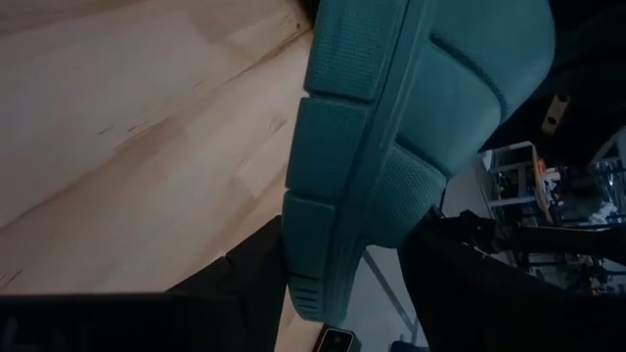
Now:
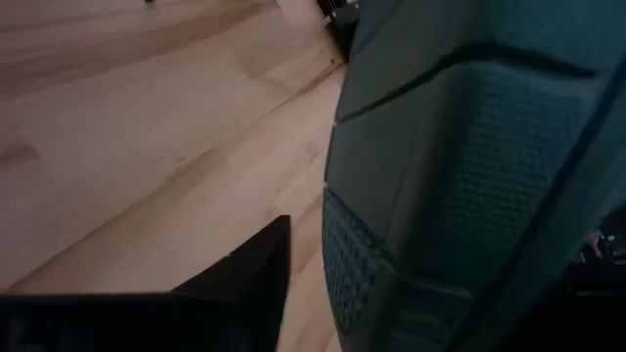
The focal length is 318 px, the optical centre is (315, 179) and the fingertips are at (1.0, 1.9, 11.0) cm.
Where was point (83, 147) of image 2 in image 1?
[15, 115]
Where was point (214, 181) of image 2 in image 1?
[172, 152]
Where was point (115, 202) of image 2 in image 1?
[59, 177]
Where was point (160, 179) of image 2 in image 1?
[110, 150]
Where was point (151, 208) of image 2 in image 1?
[101, 182]
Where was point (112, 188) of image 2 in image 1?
[54, 161]
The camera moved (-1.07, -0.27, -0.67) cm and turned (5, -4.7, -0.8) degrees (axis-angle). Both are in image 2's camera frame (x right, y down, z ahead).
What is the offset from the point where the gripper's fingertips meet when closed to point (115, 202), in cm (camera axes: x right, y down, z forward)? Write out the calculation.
Same point in image 1: (59, 177)
Lens distortion: small, but the shift is too small to rely on once the turn is undone
Depth by eye: about 27.6 cm
Right of the camera: about -17.5 cm
Down from the camera: about 2.1 cm
Offset = (right, down, depth) - fingertips = (-17.5, 2.1, 27.6) - (1.0, 1.9, 11.0) = (-18.5, 0.2, 16.6) cm
Would closing now pinch that exact spot? no
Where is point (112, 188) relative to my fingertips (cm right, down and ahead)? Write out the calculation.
Same point in image 1: (54, 161)
Lens distortion: small
Without the rotation = (54, 161) rotated by (-5, 4.7, 0.8) degrees = (95, 186)
Parallax in x = 95 - 112 = -17 px
Pixels from centre = 95 - 315 = -220 px
Depth = (focal length * move right - pixels from centre * move ahead) / parallax = (318 * (-1.07) - (-220) * (-0.67)) / (-17) = (-340.26 - 147.4) / (-17) = -487.66 / (-17) = 28.7 cm
Right of the camera = (x - centre x) * depth / focal length = (112 - 315) * 28.7 / 318 = -18.3 cm
Down from the camera = (y - centre y) * depth / focal length = (188 - 179) * 28.7 / 318 = 0.8 cm
Offset = (right, down, depth) - fingertips = (-18.3, 0.8, 28.7) - (1.0, 1.9, 11.0) = (-19.3, -1.1, 17.7) cm
Would closing now pinch that exact spot? no
